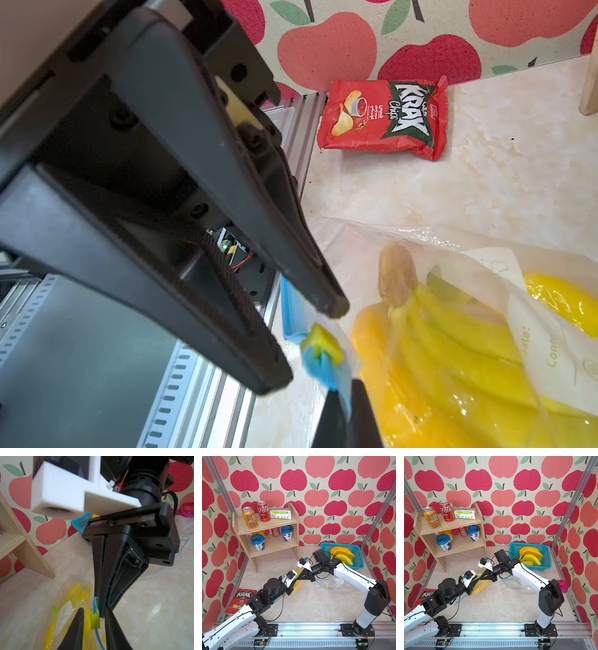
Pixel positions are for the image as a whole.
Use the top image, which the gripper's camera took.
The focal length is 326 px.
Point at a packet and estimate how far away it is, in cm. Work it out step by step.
Position in the image: (382, 116)
Edge pixels: (323, 118), (448, 118)
Size in the image = 448 - 323 = 125 px
True size ≈ 18.9 cm
Distance = focal length · true size / size in the image = 326 · 18.9 / 125 = 49.3 cm
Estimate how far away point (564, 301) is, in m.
0.271
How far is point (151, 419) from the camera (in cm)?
37.3
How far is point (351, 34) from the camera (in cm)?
56.3
